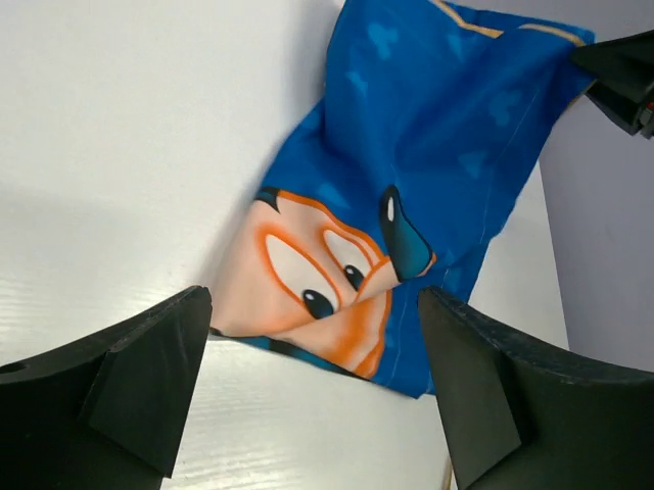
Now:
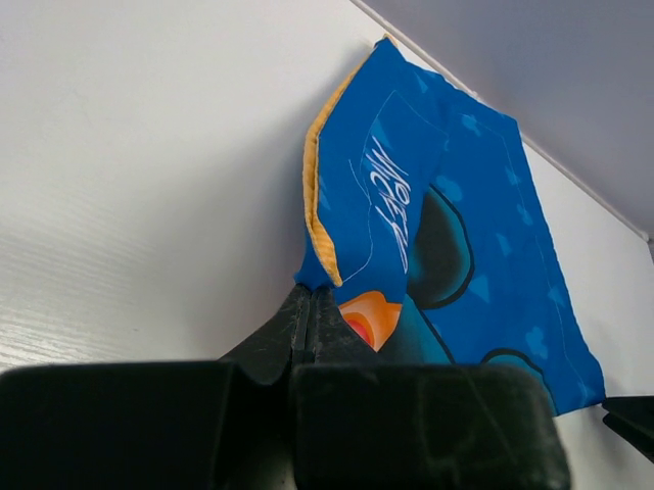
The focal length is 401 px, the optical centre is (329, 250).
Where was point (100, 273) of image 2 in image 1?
out of view
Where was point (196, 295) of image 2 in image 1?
out of view
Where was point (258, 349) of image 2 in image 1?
on the gripper
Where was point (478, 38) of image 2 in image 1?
out of view
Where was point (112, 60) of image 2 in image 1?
out of view
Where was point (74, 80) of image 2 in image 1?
out of view
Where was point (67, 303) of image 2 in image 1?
out of view
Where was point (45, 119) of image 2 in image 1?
out of view
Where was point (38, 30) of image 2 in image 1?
out of view
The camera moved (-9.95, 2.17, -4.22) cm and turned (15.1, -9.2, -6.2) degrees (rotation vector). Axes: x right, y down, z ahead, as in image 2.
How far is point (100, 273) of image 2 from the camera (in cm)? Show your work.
Match in image 1: out of view, so can't triangulate
Depth ~ 22.2 cm
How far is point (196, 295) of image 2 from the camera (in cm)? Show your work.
Match in image 1: out of view, so can't triangulate
Depth ~ 24.7 cm
